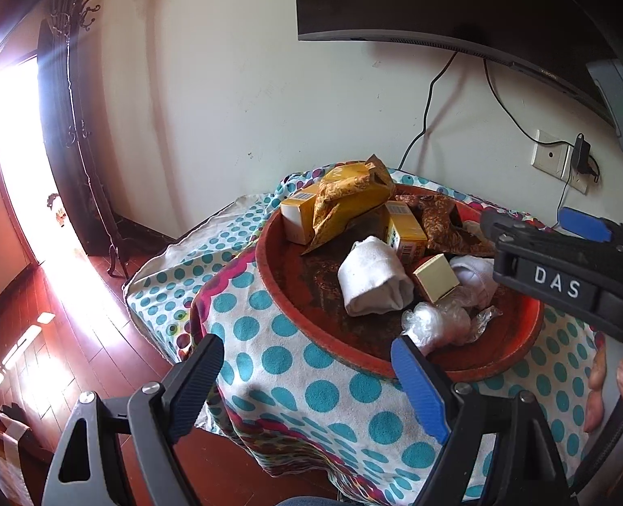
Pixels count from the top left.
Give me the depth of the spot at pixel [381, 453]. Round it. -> 0.13 metres
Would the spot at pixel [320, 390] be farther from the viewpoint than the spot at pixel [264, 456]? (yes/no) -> no
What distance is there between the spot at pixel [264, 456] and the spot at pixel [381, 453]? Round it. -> 0.26 metres
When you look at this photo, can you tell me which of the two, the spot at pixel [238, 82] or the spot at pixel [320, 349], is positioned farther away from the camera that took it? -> the spot at pixel [238, 82]
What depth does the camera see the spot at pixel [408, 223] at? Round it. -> 0.25 metres
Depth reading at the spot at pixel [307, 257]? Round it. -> 0.29 metres
